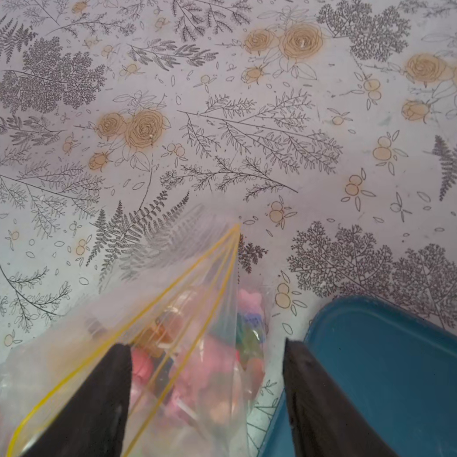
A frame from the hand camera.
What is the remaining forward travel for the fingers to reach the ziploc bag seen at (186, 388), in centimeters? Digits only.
5.3
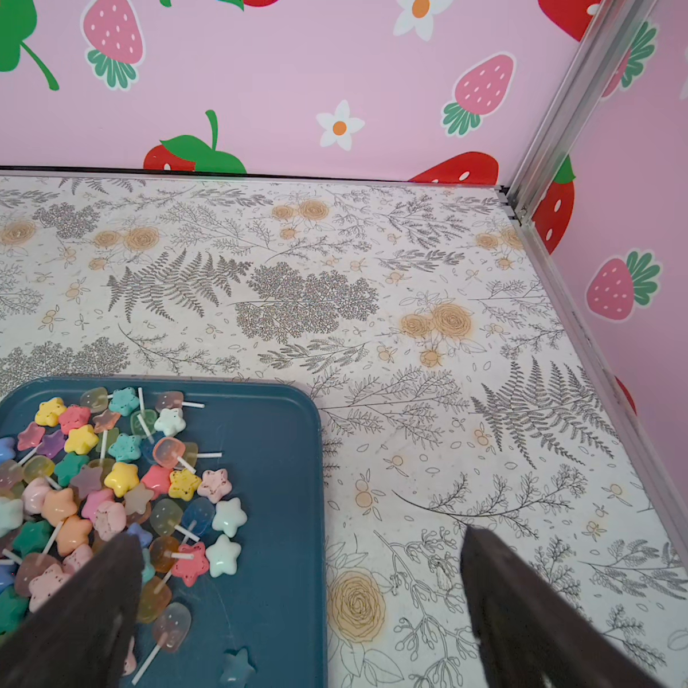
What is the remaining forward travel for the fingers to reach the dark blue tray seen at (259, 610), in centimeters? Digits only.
9.1
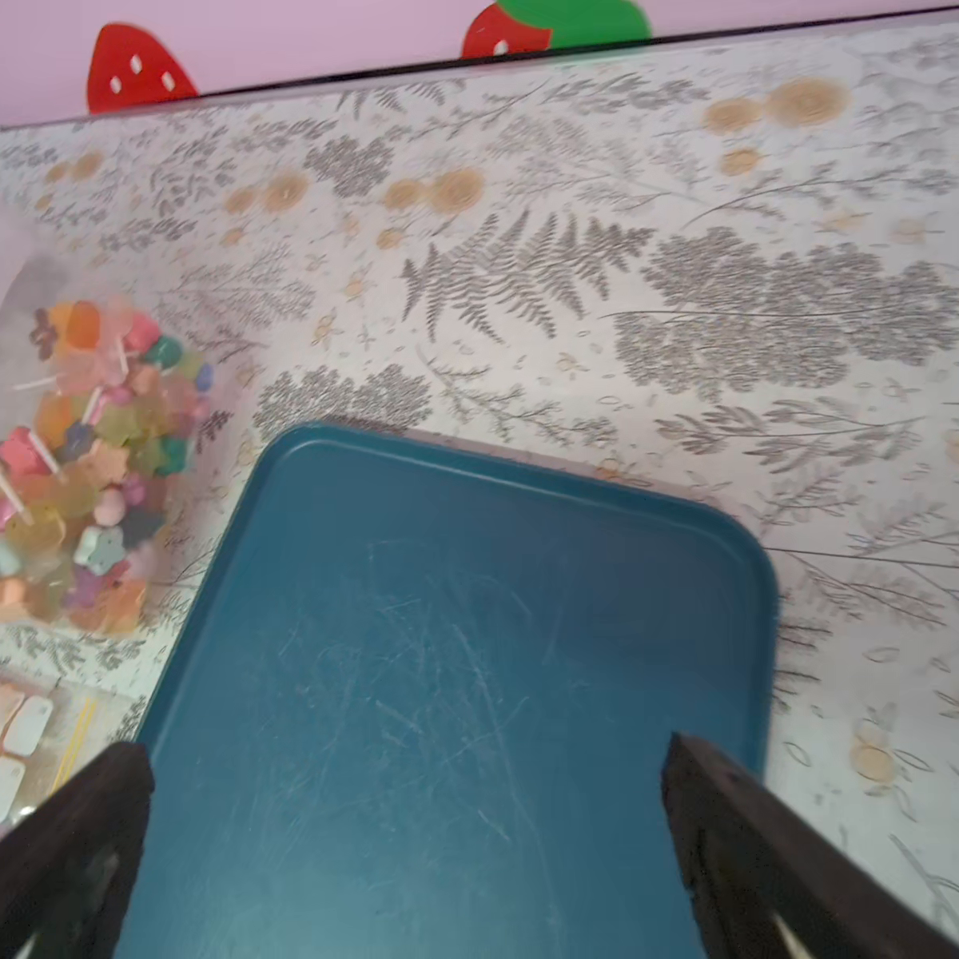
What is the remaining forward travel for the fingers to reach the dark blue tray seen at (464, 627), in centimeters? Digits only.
13.6
